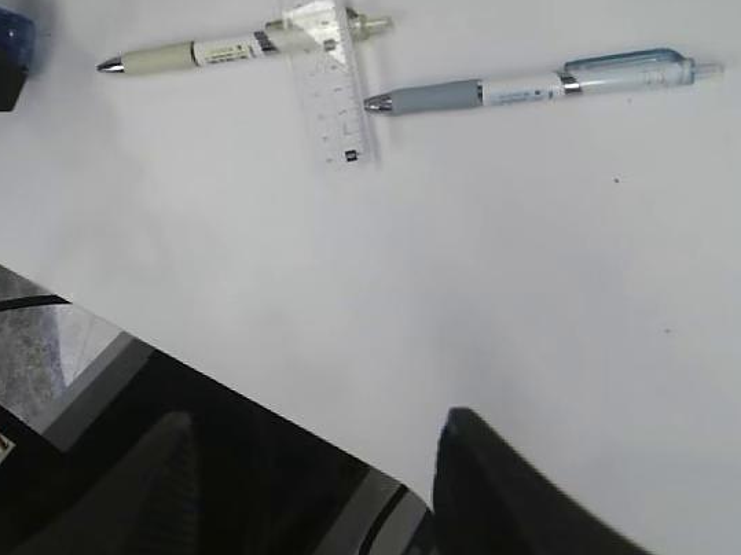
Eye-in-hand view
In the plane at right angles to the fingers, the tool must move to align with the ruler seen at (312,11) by 0.6 cm right and 6.0 cm up.
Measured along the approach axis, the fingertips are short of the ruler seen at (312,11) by 23.7 cm.
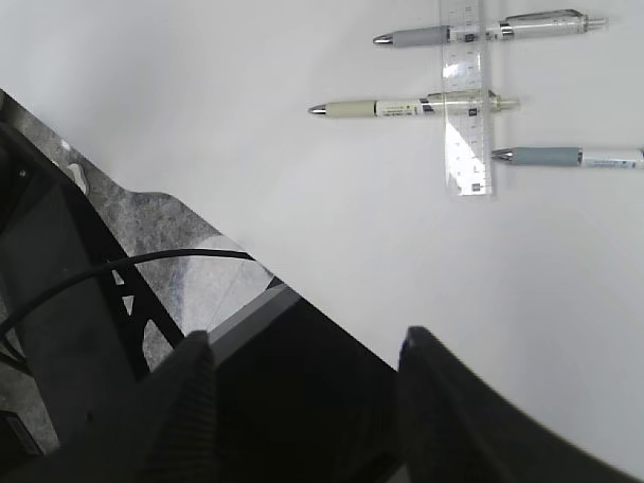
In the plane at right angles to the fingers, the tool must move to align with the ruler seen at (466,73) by 11.7 cm right and 2.6 cm up.
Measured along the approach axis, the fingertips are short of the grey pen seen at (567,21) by 25.2 cm.
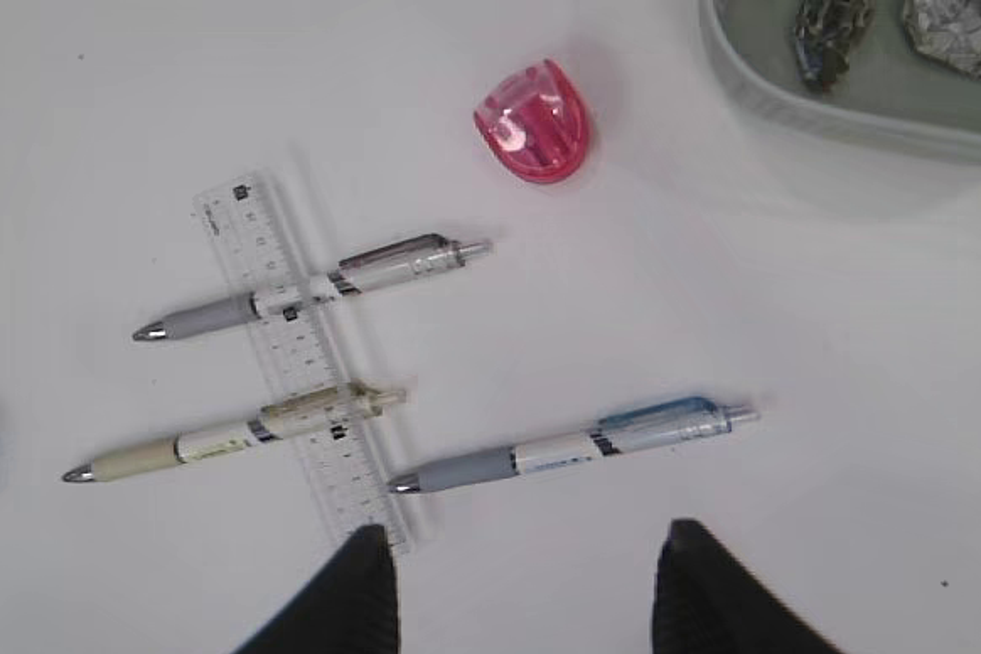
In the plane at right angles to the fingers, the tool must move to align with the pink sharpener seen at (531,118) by 0.8 cm right and 3.3 cm up.
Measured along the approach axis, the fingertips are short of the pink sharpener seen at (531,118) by 21.6 cm.
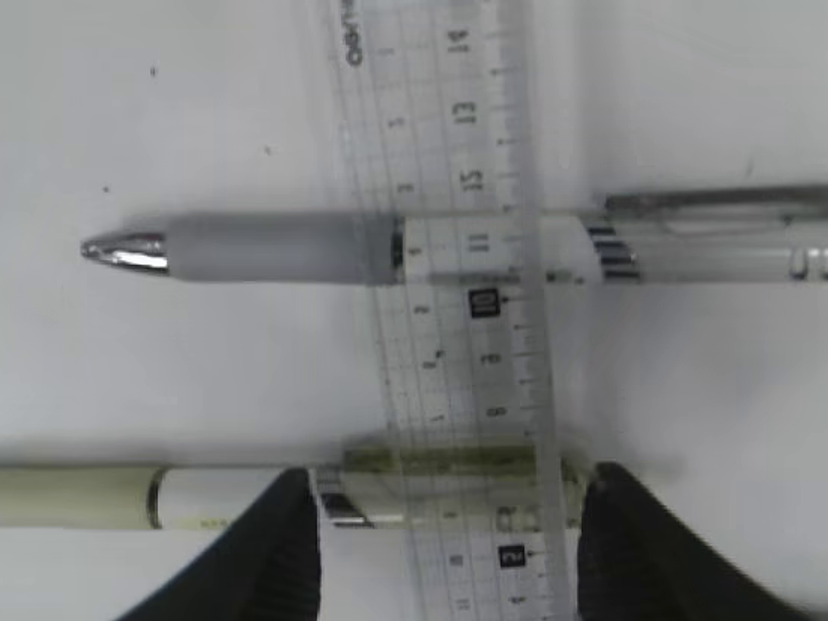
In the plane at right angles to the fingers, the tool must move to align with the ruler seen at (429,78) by 0.2 cm left and 6.1 cm up.
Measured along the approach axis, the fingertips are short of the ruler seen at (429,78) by 2.3 cm.
